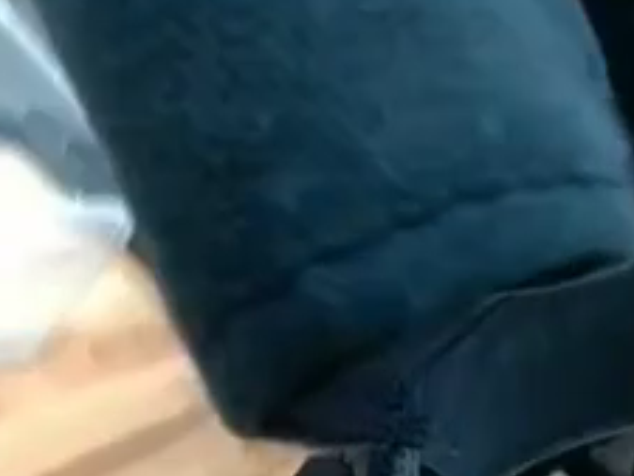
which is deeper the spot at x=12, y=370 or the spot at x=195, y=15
spot at x=12, y=370
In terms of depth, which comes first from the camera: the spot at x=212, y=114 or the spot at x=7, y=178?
spot at x=212, y=114
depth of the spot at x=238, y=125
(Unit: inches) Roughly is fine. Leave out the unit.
4
